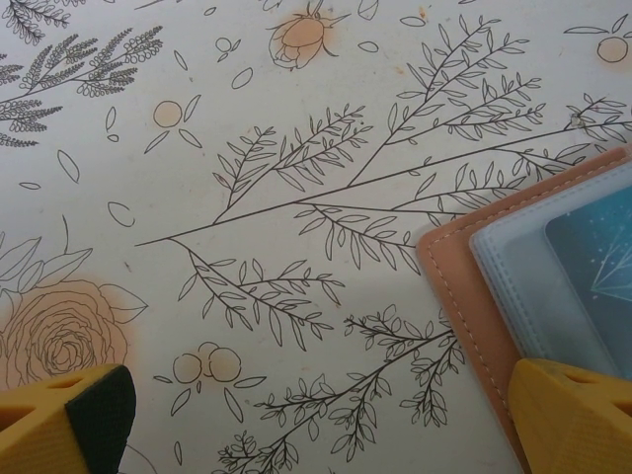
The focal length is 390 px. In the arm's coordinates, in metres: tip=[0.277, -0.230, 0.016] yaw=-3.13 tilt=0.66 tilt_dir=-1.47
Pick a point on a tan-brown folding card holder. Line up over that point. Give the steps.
Tan-brown folding card holder: pixel (446, 257)
Where the gripper would land: (322, 376)
Error right in the picture ≈ 0.034 m
Error up in the picture ≈ 0.031 m
Picture right, in the arm's axes = (cos(yaw), sin(yaw)) = (cos(-3.13), sin(-3.13)) = (-1.000, -0.012)
Picture up, in the arm's axes = (-sin(yaw), cos(yaw)) = (0.012, -1.000)
Move = error right × picture right + error up × picture up = 0.034 × (-1.000, -0.012) + 0.031 × (0.012, -1.000) = (-0.034, -0.031) m
New position = tip + move = (0.277, -0.230) + (-0.034, -0.031) = (0.243, -0.261) m
Distance to move = √((-0.034)² + (-0.031)²) = 0.046 m
Lined up before the move (within 0.02 m)? 0.046 ≥ 0.02, so no
